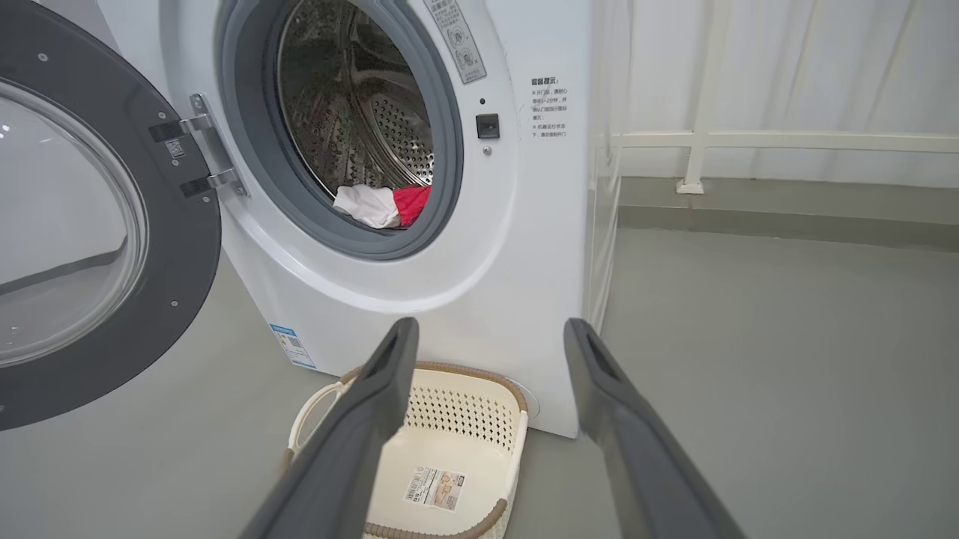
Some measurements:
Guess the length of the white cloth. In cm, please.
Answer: 10.3 centimetres.
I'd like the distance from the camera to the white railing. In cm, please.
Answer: 109.8 centimetres.
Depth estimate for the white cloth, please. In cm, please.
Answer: 56.8 centimetres.
